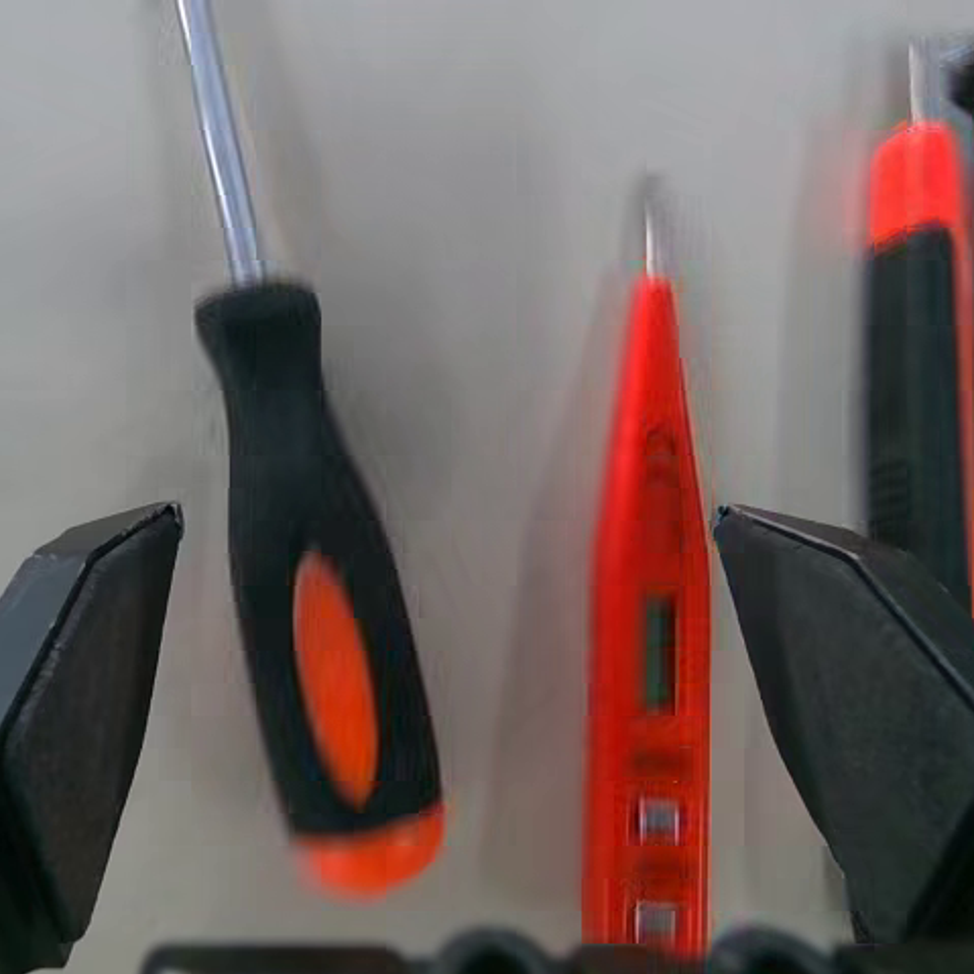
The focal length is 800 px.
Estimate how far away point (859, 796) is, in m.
0.07
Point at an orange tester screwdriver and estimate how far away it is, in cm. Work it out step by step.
Position in the image: (645, 787)
Edges: (594, 568), (707, 572)
Span in pixels = √((707 − 594)² + (572 − 568)²) = 113 px
Real span ≈ 1.6 cm
Distance from the camera = focal length × real span ÷ span in pixels = 800 × 1.6 ÷ 113 = 11.3 cm
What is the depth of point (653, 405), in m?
0.12
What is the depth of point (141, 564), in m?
0.09
